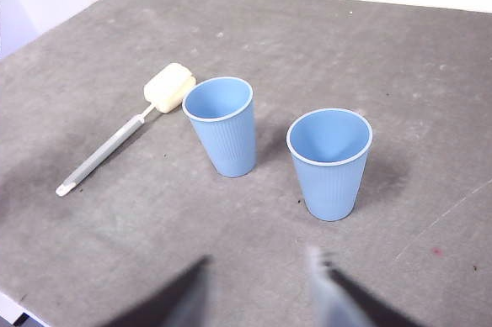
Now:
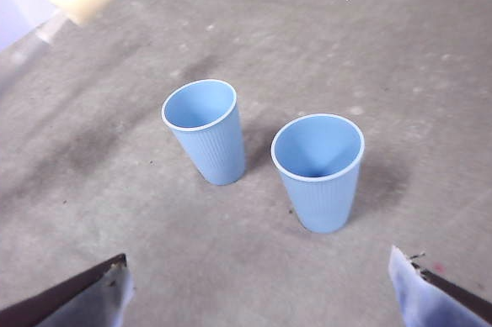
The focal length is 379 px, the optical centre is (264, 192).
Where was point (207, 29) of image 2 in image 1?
[217, 35]
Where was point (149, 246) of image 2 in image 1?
[165, 231]
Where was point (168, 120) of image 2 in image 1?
[188, 111]
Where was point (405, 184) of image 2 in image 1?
[405, 178]
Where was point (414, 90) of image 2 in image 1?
[414, 95]
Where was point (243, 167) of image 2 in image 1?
[253, 161]
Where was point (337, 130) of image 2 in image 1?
[346, 124]
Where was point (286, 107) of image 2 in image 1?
[293, 108]
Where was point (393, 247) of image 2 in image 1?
[395, 233]
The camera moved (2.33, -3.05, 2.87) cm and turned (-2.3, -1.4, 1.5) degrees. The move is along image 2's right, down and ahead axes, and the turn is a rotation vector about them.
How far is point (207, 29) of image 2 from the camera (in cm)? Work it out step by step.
Same point in image 1: (217, 35)
Lens distortion: small
Corrected for the turn = (217, 35) rotated by (2.3, 1.4, -1.5) degrees = (221, 19)
Disparity in x = 221 - 207 = 14 px
Pixels from centre = 221 - 264 = -43 px
Depth = (focal length * move right - pixels from centre * move ahead) / disparity = (379 * 2.33 - (-43) * 2.87) / 14 = (883.07 - (-123.41)) / 14 = 1006.48 / 14 = 71.9 cm
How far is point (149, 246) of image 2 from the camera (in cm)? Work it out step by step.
Same point in image 1: (165, 231)
Lens distortion: small
Corrected for the turn = (165, 231) rotated by (2.3, 1.4, -1.5) degrees = (176, 218)
Disparity in y = 218 - 246 = -28 px
Pixels from centre = 218 - 192 = 26 px
Depth = (focal length * move down - pixels from centre * move ahead) / disparity = (379 * (-3.05) - 26 * 2.87) / (-28) = (-1155.95 - 74.62) / (-28) = -1230.57 / (-28) = 43.9 cm
